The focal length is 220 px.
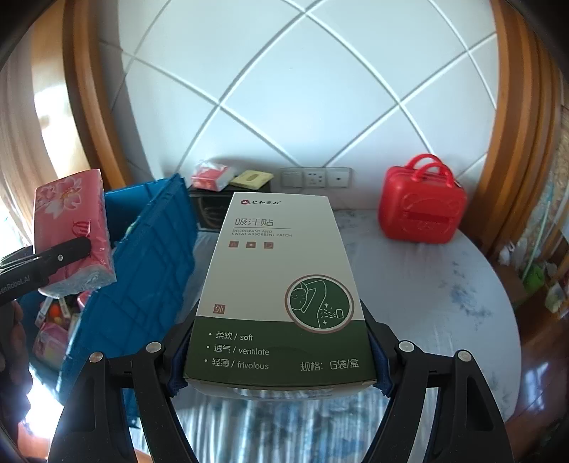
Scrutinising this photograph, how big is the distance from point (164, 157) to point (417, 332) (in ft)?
3.300

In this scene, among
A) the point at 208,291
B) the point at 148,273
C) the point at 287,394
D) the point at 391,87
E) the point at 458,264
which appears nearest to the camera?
the point at 287,394

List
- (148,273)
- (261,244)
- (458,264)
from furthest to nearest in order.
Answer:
(458,264)
(148,273)
(261,244)

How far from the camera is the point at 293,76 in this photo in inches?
20.34

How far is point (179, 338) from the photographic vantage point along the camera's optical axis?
7.5 cm

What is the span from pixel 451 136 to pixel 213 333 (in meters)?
0.927

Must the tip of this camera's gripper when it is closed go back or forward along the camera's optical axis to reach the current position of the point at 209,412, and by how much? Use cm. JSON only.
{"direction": "forward", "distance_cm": 22.4}

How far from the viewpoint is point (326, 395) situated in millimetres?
75

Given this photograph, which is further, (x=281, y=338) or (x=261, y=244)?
(x=261, y=244)

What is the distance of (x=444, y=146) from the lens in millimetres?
589

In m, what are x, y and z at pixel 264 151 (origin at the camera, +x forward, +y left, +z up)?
(0.700, 0.053, 0.316)

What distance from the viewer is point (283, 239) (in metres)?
0.123

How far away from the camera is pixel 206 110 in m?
0.599

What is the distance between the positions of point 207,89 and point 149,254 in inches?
21.37

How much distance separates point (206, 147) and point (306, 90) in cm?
39.4

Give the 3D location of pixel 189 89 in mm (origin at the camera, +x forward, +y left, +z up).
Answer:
(542, 295, 505)

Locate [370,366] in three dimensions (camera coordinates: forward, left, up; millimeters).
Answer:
(72, -36, -48)

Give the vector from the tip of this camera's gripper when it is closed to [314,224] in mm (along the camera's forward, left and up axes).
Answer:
(5, -20, 49)

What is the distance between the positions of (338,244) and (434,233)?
678mm

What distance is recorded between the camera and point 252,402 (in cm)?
37.3

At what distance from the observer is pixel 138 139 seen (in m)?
0.656

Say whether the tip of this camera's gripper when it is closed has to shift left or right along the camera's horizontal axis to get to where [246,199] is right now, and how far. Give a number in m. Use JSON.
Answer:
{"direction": "left", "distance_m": 0.024}

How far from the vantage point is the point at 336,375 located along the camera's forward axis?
0.070m

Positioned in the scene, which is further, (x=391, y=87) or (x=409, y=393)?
(x=391, y=87)

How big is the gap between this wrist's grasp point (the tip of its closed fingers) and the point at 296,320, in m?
0.042

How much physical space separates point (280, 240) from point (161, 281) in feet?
1.249
